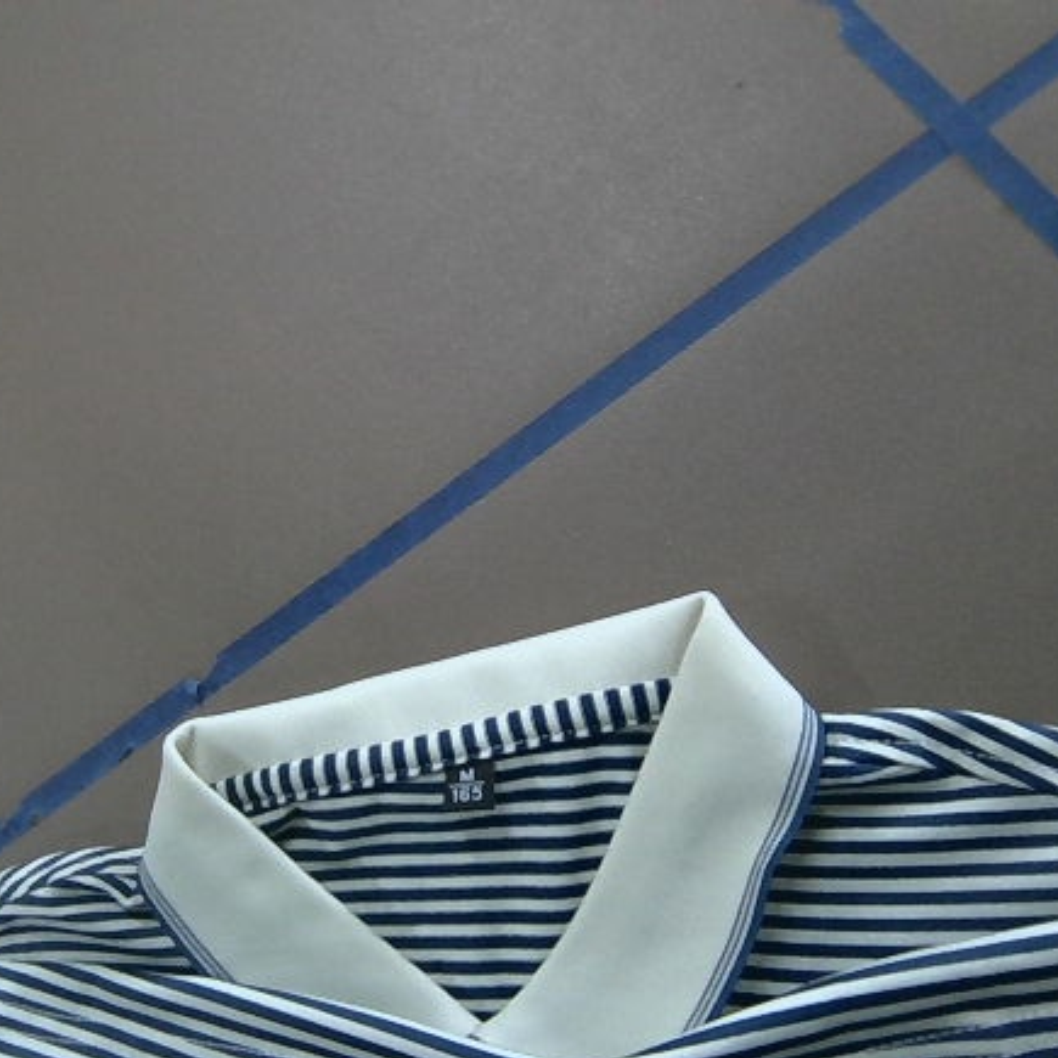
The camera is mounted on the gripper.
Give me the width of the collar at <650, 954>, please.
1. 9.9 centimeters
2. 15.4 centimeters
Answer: 1
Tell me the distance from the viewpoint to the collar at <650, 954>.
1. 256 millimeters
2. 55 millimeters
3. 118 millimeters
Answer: 1
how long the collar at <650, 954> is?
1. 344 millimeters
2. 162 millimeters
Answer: 2
